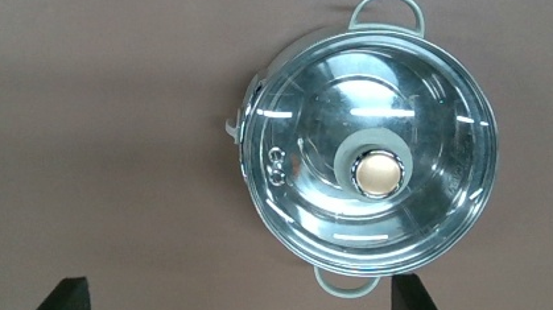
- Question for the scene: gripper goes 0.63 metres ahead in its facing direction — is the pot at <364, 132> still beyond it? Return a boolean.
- false
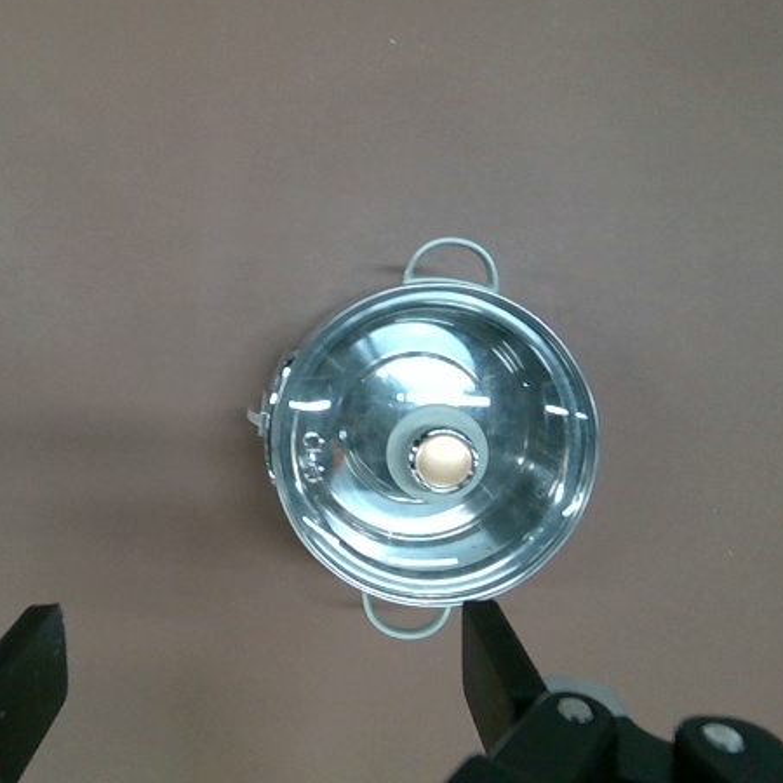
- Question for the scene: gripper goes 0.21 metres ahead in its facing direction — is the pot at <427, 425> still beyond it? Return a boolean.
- true
